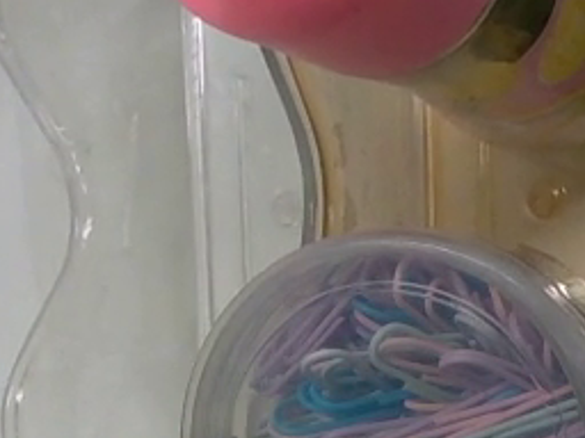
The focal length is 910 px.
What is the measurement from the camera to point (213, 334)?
12.6cm

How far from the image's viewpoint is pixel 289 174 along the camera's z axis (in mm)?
258

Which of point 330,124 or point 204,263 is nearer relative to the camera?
point 330,124

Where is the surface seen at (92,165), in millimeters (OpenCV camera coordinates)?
(-61, -16, 301)

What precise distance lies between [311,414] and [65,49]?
21.4 centimetres

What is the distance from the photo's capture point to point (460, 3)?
120mm

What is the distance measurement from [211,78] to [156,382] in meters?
0.093

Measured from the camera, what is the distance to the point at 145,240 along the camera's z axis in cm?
28.9

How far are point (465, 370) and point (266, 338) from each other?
2.7 centimetres

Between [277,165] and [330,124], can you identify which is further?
[277,165]

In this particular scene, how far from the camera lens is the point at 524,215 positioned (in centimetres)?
22.0

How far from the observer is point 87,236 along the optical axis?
0.301m

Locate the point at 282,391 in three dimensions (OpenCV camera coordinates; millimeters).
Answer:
(-1, 23, 123)

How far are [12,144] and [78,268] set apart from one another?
0.048 m

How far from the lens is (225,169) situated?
27.0 cm

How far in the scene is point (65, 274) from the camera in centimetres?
30.7

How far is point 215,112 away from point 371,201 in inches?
3.22

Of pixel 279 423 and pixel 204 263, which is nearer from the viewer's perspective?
pixel 279 423

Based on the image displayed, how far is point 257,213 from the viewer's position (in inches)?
10.38

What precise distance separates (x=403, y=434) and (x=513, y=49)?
6.6cm

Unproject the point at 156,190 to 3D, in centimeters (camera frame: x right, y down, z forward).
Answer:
(-4.0, -0.8, 28.7)

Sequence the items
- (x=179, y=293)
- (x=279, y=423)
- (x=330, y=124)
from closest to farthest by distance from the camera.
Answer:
(x=279, y=423) < (x=330, y=124) < (x=179, y=293)

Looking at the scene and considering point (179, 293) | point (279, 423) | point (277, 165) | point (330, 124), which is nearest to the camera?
point (279, 423)
